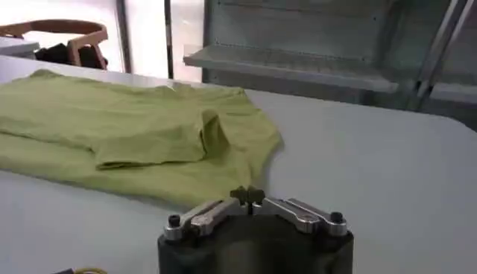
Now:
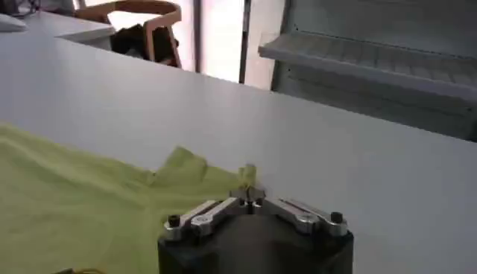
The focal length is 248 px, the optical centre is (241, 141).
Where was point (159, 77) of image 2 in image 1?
[96, 77]
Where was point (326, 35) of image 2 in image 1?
[243, 46]
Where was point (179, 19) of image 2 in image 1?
[106, 38]
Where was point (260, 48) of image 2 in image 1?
[185, 58]
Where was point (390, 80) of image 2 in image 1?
[291, 76]
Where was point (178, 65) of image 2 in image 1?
hidden
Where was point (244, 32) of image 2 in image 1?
[168, 46]
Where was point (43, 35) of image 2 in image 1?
out of view
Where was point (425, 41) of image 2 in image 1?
[316, 47]
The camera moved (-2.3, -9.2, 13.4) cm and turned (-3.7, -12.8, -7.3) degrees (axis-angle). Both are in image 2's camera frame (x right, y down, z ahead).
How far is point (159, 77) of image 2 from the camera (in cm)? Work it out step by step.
In image 1: (96, 77)
Lens distortion: small
With the camera's turn undone = (96, 77) rotated by (3.7, 12.8, 7.3) degrees = (170, 53)
Shift in y = 53 − 77 = -24 px
Pixels from centre = 53 − 141 = -88 px
Depth = (focal length × move down − pixels from centre × move ahead) / shift = (248 × (-9.2) − (-88) × 13.4) / (-24) = (-2281.6 − (-1179.2)) / (-24) = -1102.4 / (-24) = 45.9 cm
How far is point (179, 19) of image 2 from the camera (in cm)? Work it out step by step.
In image 1: (106, 38)
Lens distortion: small
With the camera's turn undone = (106, 38) rotated by (3.7, 12.8, 7.3) degrees = (182, 16)
Shift in x = 182 − 179 = 3 px, too small to triangulate
Estimated depth ≈ 152.5 cm
